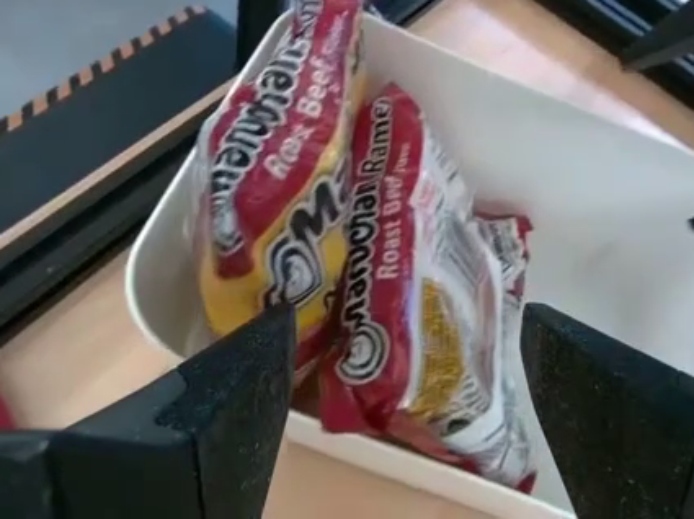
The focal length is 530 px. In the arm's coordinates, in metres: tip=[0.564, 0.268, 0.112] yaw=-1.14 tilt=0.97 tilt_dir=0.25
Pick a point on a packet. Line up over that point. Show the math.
Packet: pixel (275, 136)
Where the gripper would land: (374, 361)
Offset right in the image ≈ -0.032 m
Offset up in the image ≈ 0.039 m
Image right, in the arm's axes = (cos(yaw), sin(yaw)) = (cos(-1.14), sin(-1.14)) = (0.418, -0.909)
Image up, in the arm's axes = (-sin(yaw), cos(yaw)) = (0.909, 0.418)
Move = offset right × image right + offset up × image up = -0.032 × (0.418, -0.909) + 0.039 × (0.909, 0.418) = (0.022, 0.045) m
Goal = tip + move = (0.564, 0.268) + (0.022, 0.045) = (0.586, 0.313) m
Length of the move = √(0.022² + 0.045²) = 0.050 m
Lined up before moving (within 0.02 m)? 0.050 ≥ 0.02, so no
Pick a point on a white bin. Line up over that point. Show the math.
White bin: pixel (688, 292)
Where the gripper would land: (374, 361)
Offset right in the image ≈ 0.151 m
Offset up in the image ≈ 0.058 m
Image right, in the arm's axes = (cos(yaw), sin(yaw)) = (cos(-1.14), sin(-1.14)) = (0.418, -0.909)
Image up, in the arm's axes = (-sin(yaw), cos(yaw)) = (0.909, 0.418)
Move = offset right × image right + offset up × image up = 0.151 × (0.418, -0.909) + 0.058 × (0.909, 0.418) = (0.116, -0.113) m
Goal = tip + move = (0.564, 0.268) + (0.116, -0.113) = (0.680, 0.155) m
Length of the move = √(0.116² + (-0.113)²) = 0.162 m
Lined up before moving (within 0.02 m)? 0.162 ≥ 0.02, so no
